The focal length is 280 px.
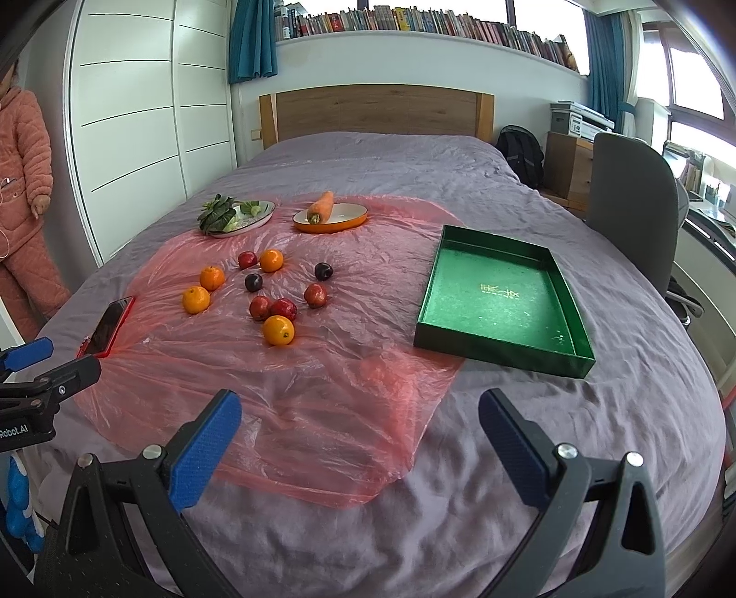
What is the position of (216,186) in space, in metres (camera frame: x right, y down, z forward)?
(-0.596, -0.514, 1.007)

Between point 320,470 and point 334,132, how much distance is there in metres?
1.72

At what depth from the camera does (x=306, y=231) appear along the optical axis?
59.2 centimetres

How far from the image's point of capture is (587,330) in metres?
0.31

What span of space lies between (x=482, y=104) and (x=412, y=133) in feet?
1.73

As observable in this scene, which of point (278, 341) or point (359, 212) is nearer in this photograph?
point (278, 341)

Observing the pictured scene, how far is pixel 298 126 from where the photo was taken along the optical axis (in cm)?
159.8

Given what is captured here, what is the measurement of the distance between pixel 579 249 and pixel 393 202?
46.8cm

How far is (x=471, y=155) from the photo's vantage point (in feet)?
4.13

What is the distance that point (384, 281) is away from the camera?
408mm

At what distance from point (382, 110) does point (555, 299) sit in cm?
167.8

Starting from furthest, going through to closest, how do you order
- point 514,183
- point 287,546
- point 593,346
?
point 514,183
point 593,346
point 287,546

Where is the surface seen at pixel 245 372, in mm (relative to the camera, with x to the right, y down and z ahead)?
(-123, 69, 286)

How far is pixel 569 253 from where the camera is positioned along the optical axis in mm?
492

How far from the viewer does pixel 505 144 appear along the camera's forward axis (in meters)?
1.42

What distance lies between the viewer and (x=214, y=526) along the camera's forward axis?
0.504ft

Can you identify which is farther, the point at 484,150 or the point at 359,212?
the point at 484,150

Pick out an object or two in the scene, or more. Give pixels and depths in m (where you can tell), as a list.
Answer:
- red-cased phone (108, 325)
- empty green tray (502, 354): 0.275 m
- carrot (321, 208): 0.588 m
- pink plastic sheet (285, 395): 0.263 m
- grey chair (633, 207)
